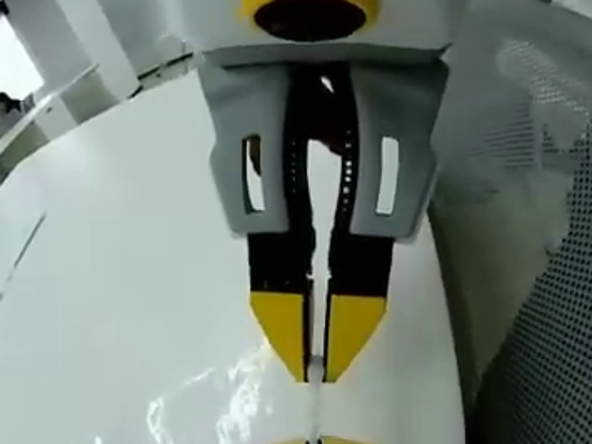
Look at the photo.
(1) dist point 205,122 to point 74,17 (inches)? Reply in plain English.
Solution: From point 205,122 to point 74,17 it is 169.9 inches.
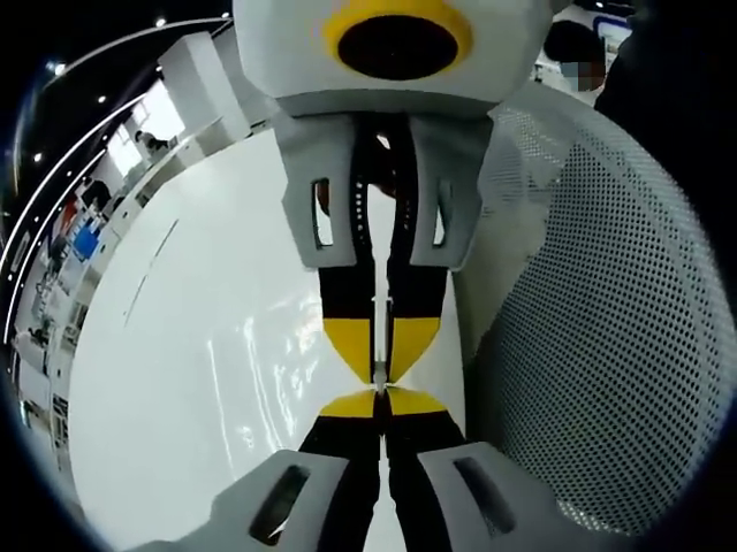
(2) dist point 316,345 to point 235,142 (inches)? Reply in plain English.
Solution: From point 316,345 to point 235,142 it is 180.0 inches.
